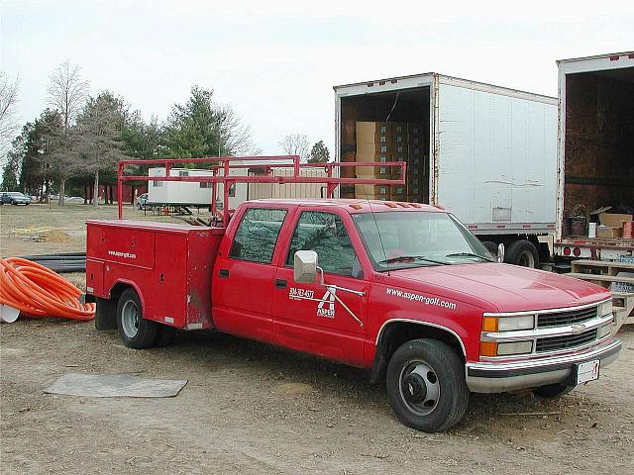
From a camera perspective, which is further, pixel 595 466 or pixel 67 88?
pixel 67 88

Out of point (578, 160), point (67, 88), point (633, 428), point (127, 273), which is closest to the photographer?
point (633, 428)

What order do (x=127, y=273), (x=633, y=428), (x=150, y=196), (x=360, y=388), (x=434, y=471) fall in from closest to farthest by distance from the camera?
(x=434, y=471)
(x=633, y=428)
(x=360, y=388)
(x=127, y=273)
(x=150, y=196)

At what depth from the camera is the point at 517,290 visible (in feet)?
18.4

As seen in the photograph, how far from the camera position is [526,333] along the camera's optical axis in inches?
210

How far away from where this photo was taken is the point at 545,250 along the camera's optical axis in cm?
1603

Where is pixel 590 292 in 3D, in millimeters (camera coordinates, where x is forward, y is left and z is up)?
(6062, -2216, -445)

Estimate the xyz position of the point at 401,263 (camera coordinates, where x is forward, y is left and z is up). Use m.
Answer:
(6.19, -0.70, -0.22)

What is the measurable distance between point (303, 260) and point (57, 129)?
2363 inches

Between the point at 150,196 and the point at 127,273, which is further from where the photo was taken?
the point at 150,196

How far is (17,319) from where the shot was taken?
10039 mm

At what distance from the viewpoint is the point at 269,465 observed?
4.95 m

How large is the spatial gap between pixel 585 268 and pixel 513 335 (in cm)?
624

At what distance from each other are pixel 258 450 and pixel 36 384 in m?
2.81

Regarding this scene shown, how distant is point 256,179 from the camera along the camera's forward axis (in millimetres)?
7961

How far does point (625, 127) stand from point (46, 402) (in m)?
11.2

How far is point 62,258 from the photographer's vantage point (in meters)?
14.8

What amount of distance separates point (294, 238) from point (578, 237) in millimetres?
6109

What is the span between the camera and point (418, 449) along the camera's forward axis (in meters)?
5.28

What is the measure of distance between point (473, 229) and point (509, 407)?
25.1ft

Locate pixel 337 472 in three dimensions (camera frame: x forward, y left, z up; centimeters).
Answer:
(484, -13, -152)

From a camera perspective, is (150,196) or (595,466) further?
(150,196)

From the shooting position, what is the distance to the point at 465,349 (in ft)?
17.5
